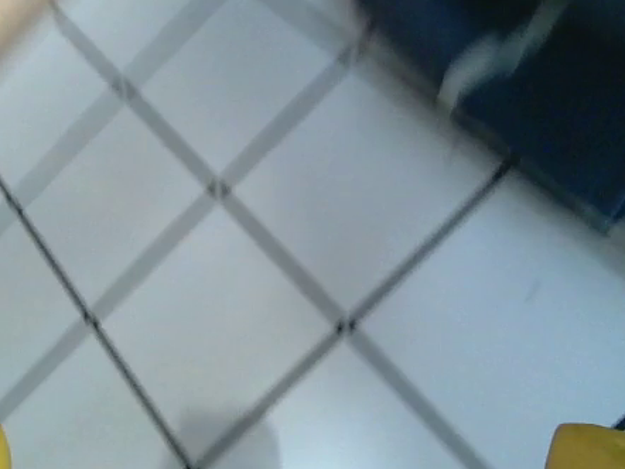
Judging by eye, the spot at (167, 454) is 260 mm from the camera.
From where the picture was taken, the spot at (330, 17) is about 302 mm away.
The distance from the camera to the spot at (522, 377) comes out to 229 mm.
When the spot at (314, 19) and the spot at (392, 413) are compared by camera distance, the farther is the spot at (314, 19).
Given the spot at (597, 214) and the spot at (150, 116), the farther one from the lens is the spot at (150, 116).
